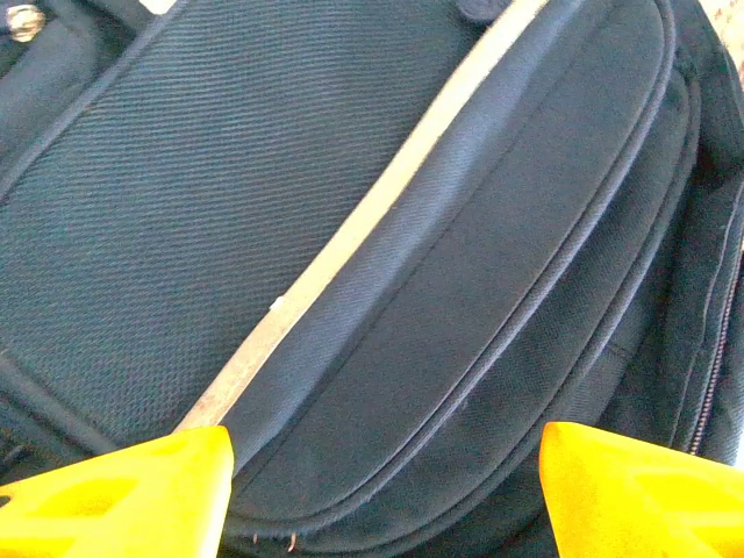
the bag @ [536, 267] left-right relation to gripper: Right.
fingertip-to-metal zip slider @ [24, 20] distance: 0.21 m.
remaining stroke from the gripper tips to the bag @ [536, 267]: 0.06 m.
the black zipper @ [706, 409] left or right of hand: Right.
the black zipper @ [706, 409] distance from lens: 0.14 m.
